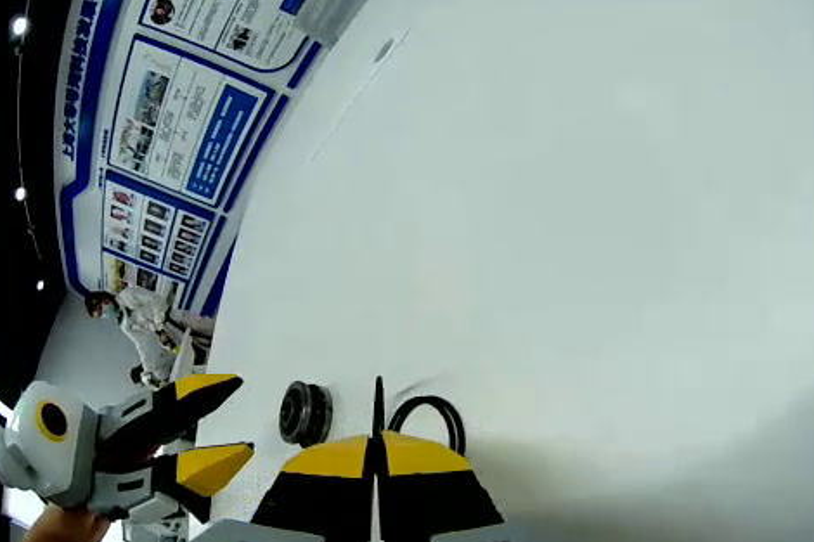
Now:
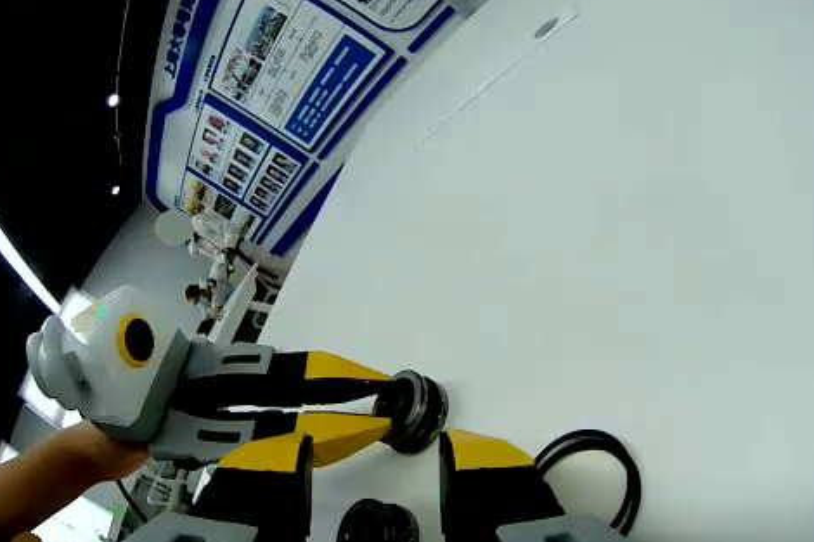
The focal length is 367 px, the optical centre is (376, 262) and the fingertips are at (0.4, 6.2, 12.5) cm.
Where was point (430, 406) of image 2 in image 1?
[316, 407]
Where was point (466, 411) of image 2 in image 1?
[346, 406]
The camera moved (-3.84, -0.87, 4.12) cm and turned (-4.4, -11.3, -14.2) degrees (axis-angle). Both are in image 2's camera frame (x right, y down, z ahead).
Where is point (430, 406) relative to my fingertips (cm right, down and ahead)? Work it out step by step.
Same point in image 1: (316, 407)
Lens distortion: too large to triangulate
Estimated depth ~ 16.7 cm
Right of the camera ~ 2.7 cm
Down from the camera ~ 7.0 cm
From the fingertips = (right, down, depth) - fingertips = (2.7, 7.0, 16.7) - (0.4, 6.2, 12.5) = (2.3, 0.8, 4.2) cm
Between the fingers? no
